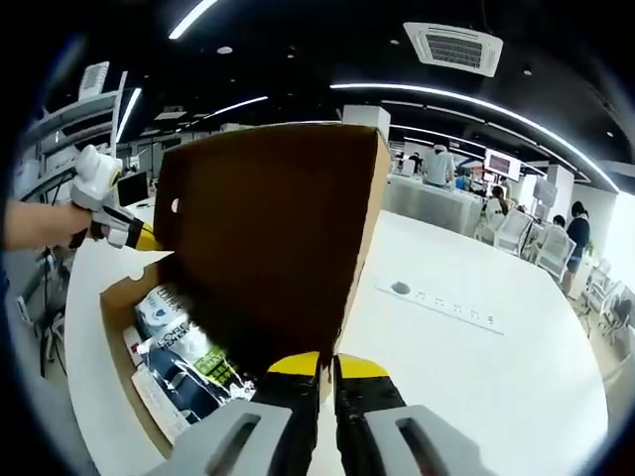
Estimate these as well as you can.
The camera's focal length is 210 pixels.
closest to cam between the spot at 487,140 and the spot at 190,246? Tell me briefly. Pretty sure it's the spot at 190,246.
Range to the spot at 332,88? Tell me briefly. Depth: 3653 millimeters.
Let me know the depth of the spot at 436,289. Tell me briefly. It's about 411 millimeters away.
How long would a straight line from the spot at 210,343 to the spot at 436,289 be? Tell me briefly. My estimate is 427 millimeters.
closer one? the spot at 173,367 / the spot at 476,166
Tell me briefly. That would be the spot at 173,367.
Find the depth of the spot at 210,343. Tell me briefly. Estimated at 174 millimeters.
